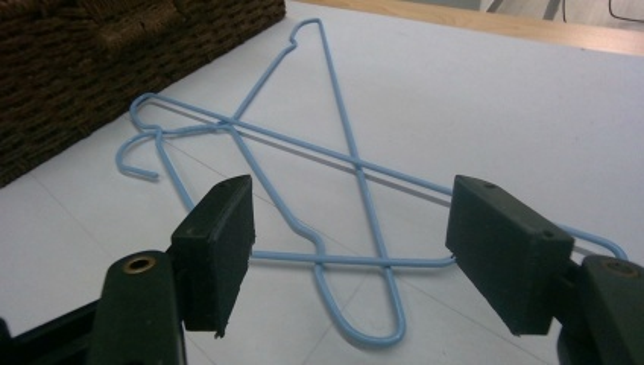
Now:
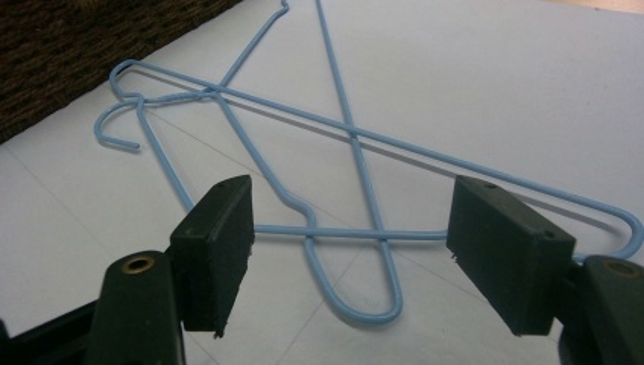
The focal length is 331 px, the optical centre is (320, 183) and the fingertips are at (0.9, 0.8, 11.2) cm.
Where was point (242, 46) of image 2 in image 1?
[253, 80]
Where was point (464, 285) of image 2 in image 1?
[463, 311]
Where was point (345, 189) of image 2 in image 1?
[351, 218]
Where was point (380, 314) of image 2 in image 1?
[385, 336]
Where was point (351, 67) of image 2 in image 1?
[356, 102]
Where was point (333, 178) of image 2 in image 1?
[339, 208]
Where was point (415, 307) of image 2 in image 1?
[418, 331]
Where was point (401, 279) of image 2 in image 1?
[404, 303]
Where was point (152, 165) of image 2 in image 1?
[170, 193]
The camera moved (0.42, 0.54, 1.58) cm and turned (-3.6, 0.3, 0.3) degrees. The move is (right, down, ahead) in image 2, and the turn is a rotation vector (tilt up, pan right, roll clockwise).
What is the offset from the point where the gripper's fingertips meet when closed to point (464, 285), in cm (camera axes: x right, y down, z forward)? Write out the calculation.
Same point in image 1: (463, 311)
Lens distortion: small
Corrected for the turn = (463, 311) rotated by (3.6, -0.3, -0.3) degrees = (458, 287)
Shift in x = 458 - 464 = -6 px, too small to triangulate
Estimated depth ≈ 15.5 cm
Right of the camera = (x - centre x) * depth / focal length = (464 - 320) * 15.5 / 331 = 6.7 cm
Down from the camera = (y - centre y) * depth / focal length = (285 - 183) * 15.5 / 331 = 4.8 cm
Offset = (right, down, depth) - fingertips = (6.7, 4.8, 15.5) - (0.9, 0.8, 11.2) = (5.8, 4.0, 4.3) cm
If I closed now, would that point be between the fingertips? no
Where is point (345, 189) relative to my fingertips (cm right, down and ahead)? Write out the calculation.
Same point in image 1: (351, 218)
Lens distortion: small
Corrected for the turn = (351, 218) rotated by (3.6, -0.3, -0.3) degrees = (349, 197)
Shift in y = 197 - 189 = 8 px, too small to triangulate
Estimated depth ≈ 19.9 cm
Right of the camera = (x - centre x) * depth / focal length = (345 - 320) * 19.9 / 331 = 1.5 cm
Down from the camera = (y - centre y) * depth / focal length = (189 - 183) * 19.9 / 331 = 0.4 cm
Offset = (right, down, depth) - fingertips = (1.5, 0.4, 19.9) - (0.9, 0.8, 11.2) = (0.6, -0.4, 8.7) cm
If I closed now, would that point be between the fingertips? no
